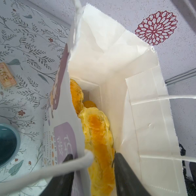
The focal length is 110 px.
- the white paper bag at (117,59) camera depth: 17 centimetres.
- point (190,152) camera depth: 68 centimetres.
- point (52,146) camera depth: 16 centimetres.
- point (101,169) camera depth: 18 centimetres.
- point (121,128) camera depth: 20 centimetres.
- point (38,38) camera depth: 35 centimetres.
